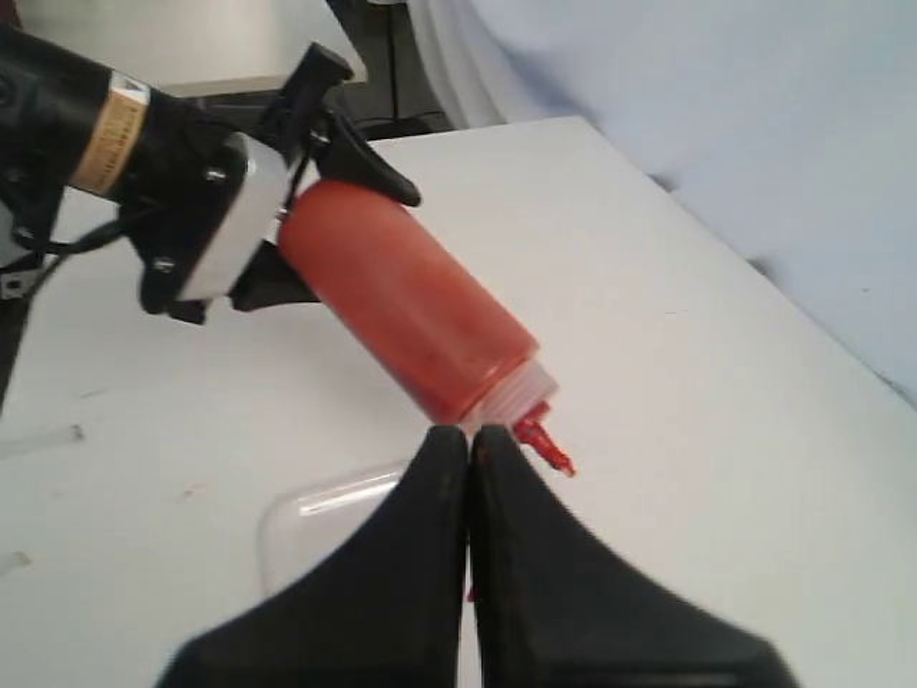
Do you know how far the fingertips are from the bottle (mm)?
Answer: approx 185 mm
